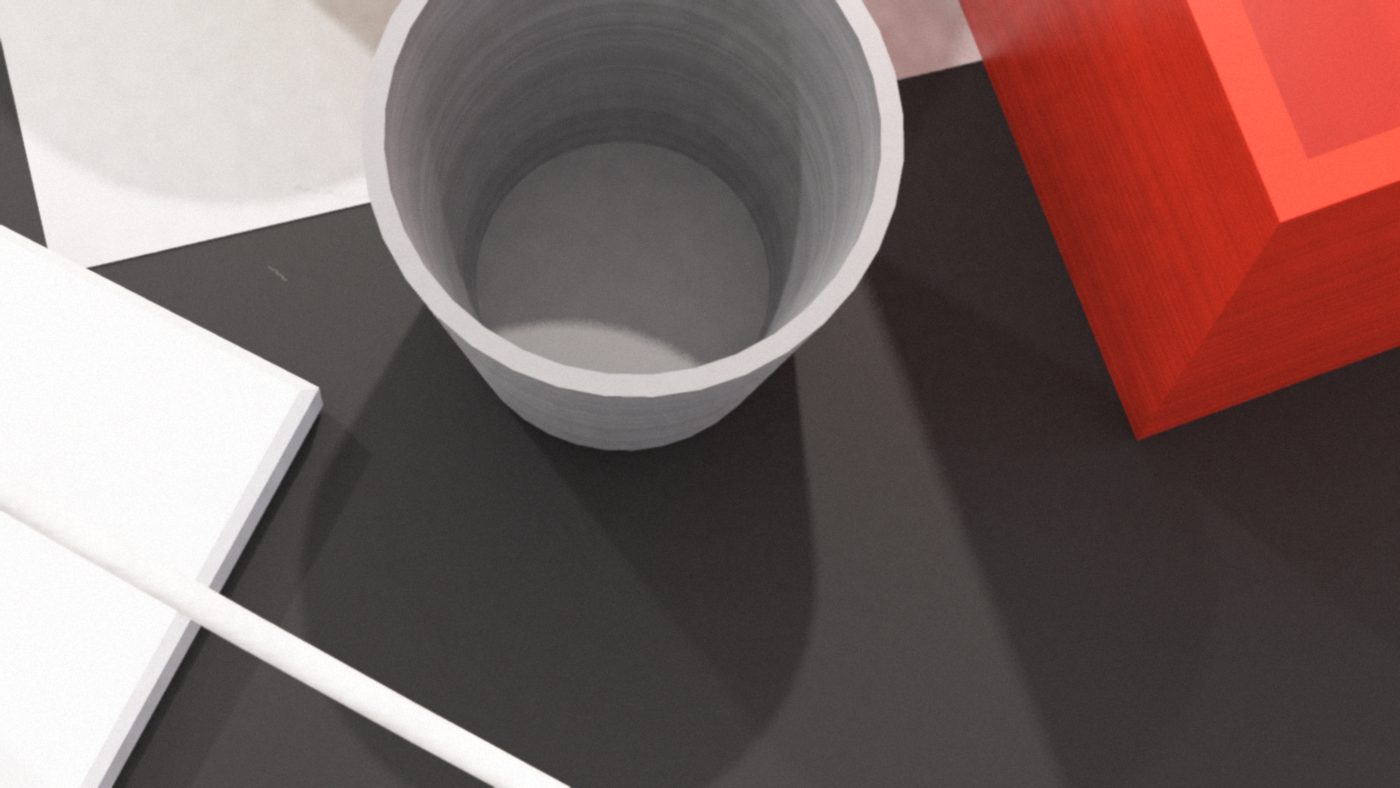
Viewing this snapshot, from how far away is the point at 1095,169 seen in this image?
1.844ft

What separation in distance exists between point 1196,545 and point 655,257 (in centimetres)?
9.3

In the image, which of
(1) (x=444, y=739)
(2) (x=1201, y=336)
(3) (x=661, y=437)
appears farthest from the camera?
(3) (x=661, y=437)

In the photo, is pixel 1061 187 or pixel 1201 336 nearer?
pixel 1201 336

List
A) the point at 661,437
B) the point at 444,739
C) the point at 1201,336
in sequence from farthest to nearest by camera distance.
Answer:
the point at 661,437 → the point at 1201,336 → the point at 444,739

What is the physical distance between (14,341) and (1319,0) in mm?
207

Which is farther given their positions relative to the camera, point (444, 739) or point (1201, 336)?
point (1201, 336)

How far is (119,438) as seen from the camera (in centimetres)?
57.5

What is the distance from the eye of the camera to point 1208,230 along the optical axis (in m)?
0.51

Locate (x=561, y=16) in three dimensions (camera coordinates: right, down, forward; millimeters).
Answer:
(-20, -54, 557)

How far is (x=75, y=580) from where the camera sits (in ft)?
1.87

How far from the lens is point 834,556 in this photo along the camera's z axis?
23.24 inches

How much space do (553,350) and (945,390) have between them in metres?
0.06

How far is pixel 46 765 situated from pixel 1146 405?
6.68 inches

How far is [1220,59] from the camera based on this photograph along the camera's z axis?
0.48m

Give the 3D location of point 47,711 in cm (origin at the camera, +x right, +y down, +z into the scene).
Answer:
(-9.4, 4.6, 56.5)

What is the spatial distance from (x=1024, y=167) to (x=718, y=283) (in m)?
0.05

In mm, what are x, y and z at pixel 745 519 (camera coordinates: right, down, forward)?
(7, 19, 591)

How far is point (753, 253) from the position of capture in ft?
1.96

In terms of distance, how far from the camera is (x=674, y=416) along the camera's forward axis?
54.6cm

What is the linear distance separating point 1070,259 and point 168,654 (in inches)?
5.85

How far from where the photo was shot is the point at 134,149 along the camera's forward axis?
60.1 centimetres
